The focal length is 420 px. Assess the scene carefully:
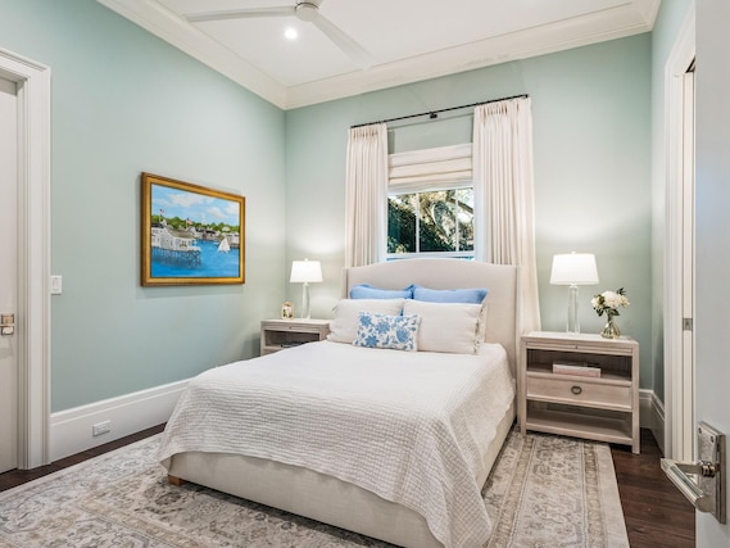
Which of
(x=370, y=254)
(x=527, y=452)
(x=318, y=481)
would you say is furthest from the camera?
(x=370, y=254)

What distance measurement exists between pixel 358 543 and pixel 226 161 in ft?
10.9

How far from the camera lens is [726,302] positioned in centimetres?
56

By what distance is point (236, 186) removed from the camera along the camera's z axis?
4.05 m

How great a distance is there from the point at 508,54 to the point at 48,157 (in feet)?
11.7

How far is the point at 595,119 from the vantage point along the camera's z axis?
3.38 meters

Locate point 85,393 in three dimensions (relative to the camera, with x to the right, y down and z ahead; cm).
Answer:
(-188, 80, 281)

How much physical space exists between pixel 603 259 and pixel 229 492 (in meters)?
3.11

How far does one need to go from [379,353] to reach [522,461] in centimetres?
111

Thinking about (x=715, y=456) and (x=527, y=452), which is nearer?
(x=715, y=456)

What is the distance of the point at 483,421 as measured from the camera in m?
2.20

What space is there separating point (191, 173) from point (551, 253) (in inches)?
123

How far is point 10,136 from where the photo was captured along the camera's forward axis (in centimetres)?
250

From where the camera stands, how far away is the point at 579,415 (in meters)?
3.31

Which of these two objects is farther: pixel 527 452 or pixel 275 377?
pixel 527 452

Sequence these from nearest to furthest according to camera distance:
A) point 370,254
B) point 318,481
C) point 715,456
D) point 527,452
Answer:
point 715,456 → point 318,481 → point 527,452 → point 370,254

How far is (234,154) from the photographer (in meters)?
4.03

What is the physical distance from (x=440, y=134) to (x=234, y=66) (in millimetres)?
2045

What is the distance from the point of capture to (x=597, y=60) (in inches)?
133

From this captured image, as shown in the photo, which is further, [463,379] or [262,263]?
[262,263]

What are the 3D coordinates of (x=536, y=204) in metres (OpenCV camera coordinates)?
(1.46, -0.59, 3.58)

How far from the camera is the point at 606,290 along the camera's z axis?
10.9 ft

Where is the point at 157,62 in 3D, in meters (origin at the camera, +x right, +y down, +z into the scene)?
(-1.64, -1.67, 3.29)
